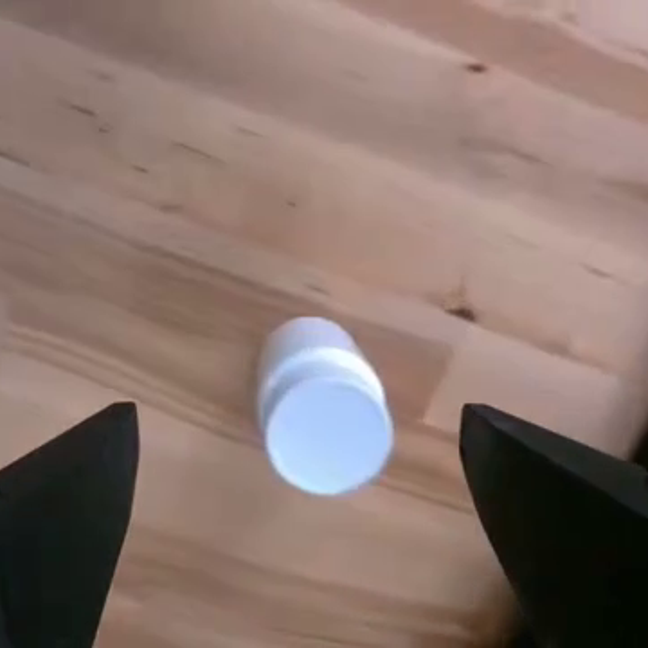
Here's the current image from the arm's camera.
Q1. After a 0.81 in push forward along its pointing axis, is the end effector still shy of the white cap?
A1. Yes.

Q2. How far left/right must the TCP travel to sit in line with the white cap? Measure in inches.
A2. Right 0.3 in.

